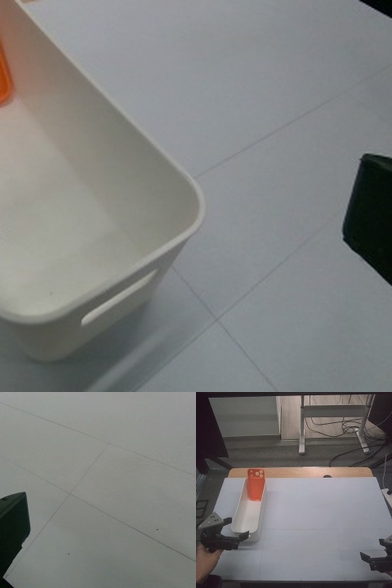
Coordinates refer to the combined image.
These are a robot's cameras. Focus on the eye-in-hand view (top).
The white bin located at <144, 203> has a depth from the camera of 19.8 centimetres.
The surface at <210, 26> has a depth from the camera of 44.3 centimetres.
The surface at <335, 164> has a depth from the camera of 34.6 centimetres.
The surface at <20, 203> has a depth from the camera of 23.1 centimetres.
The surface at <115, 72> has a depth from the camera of 34.6 centimetres.
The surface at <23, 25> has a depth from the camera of 21.8 centimetres.
